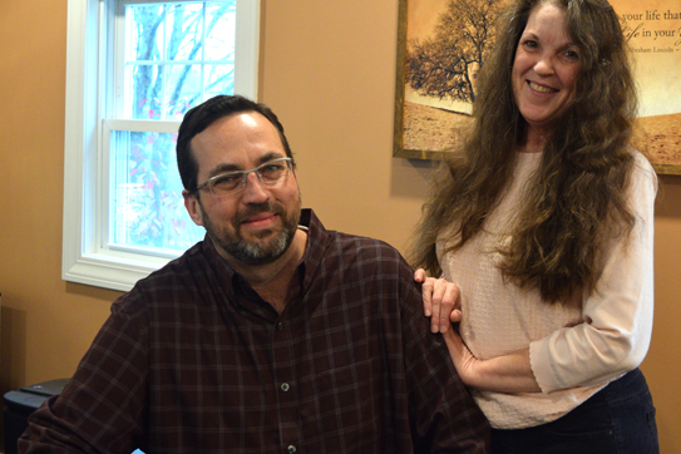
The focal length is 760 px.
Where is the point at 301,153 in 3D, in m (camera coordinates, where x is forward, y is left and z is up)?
(2.90, 0.15, 0.28)

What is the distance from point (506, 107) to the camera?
1581 millimetres

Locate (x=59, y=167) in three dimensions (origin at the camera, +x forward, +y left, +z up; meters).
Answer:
(3.57, 1.28, 0.27)

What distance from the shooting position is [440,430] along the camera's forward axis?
1.46 meters

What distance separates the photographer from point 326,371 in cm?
148

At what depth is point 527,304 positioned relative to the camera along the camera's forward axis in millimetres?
1448

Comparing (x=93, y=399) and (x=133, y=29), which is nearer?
(x=93, y=399)

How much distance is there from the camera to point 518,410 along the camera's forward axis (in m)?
1.44

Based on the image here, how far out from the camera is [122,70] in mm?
3517

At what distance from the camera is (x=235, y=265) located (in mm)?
1528

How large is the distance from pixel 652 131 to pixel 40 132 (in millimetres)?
2729

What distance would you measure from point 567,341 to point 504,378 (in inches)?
5.8

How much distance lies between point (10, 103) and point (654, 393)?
10.1ft

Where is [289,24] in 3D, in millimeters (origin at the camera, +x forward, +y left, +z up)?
(2866, 193, 765)

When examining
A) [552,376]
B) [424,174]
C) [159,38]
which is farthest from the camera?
[159,38]

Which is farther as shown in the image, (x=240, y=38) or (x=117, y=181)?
(x=117, y=181)

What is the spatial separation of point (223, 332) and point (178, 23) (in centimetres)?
217

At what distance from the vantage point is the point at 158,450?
1.47 meters

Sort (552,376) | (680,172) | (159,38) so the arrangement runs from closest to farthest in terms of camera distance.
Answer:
1. (552,376)
2. (680,172)
3. (159,38)

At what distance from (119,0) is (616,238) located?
279 centimetres

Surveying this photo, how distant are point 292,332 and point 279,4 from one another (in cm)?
175

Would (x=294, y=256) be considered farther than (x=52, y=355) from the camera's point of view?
No

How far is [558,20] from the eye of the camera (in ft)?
4.72
